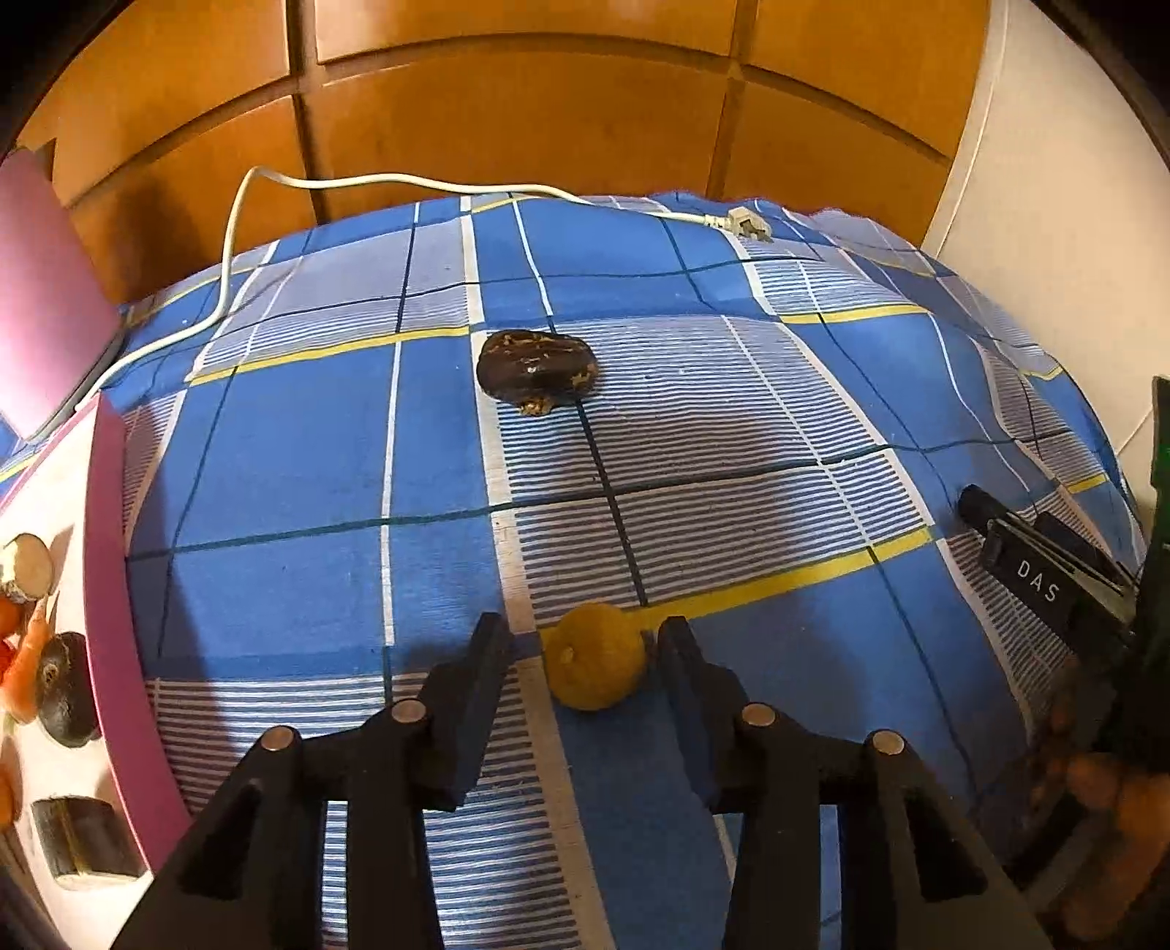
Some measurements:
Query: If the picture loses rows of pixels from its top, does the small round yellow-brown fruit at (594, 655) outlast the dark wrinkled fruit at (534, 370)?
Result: Yes.
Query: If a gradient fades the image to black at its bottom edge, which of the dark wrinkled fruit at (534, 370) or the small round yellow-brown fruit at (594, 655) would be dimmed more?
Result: The small round yellow-brown fruit.
